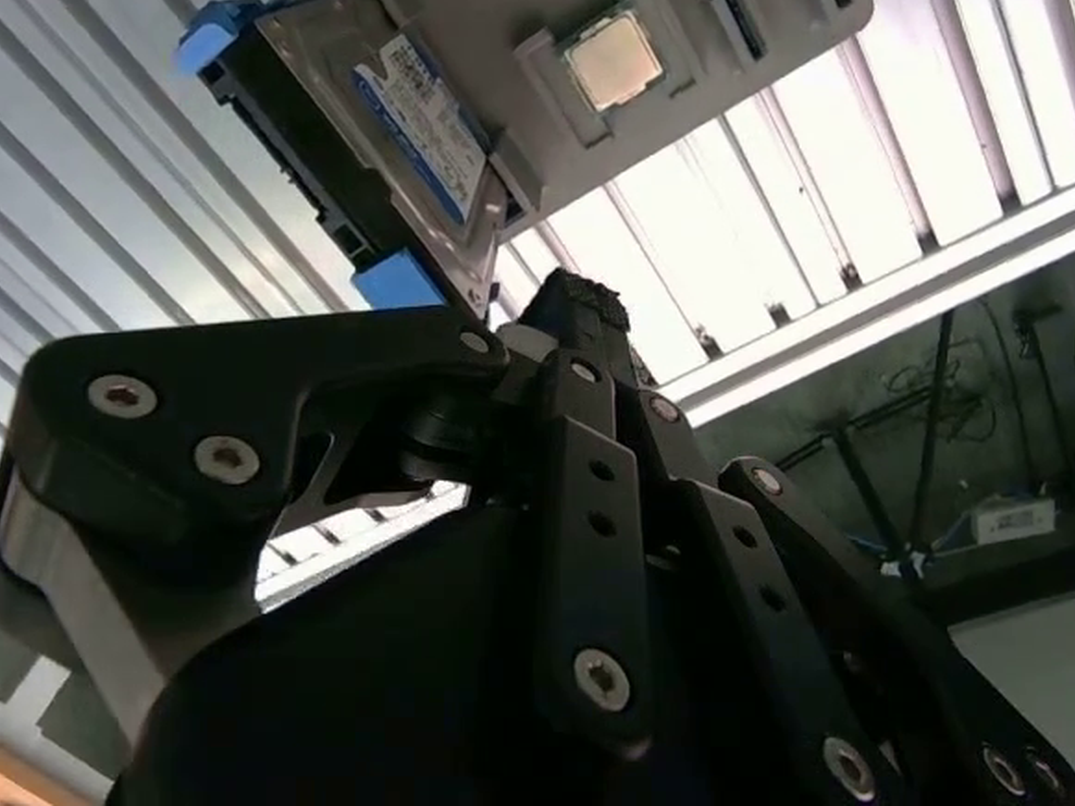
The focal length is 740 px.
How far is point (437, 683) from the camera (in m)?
0.064
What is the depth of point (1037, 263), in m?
0.369
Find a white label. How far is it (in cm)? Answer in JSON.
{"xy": [415, 98], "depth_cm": 26.4}
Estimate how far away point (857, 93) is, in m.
0.332
